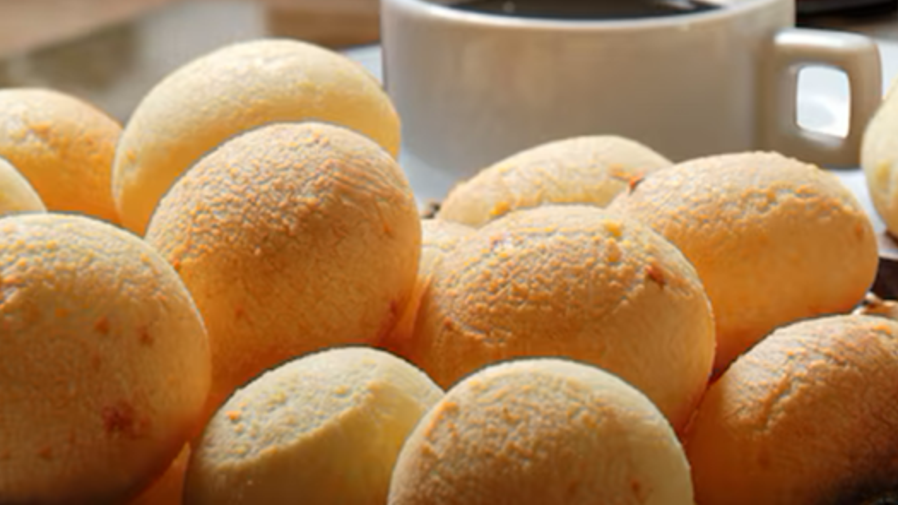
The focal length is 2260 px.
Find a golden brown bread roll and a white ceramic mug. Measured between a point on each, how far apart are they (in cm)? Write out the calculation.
Golden brown bread roll: pixel (570, 305), depth ≈ 34.0 cm
White ceramic mug: pixel (609, 59), depth ≈ 46.5 cm
Gap across the image ≈ 4.0 cm
Depth gap = 46.5 − 34.0 = 12.5 cm
Total distance = √(gap across the image² + depth gap²) = √(4.0² + 12.5²) = 13.1 cm
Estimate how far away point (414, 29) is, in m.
0.477
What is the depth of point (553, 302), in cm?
34.0
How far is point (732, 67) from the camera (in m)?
0.476
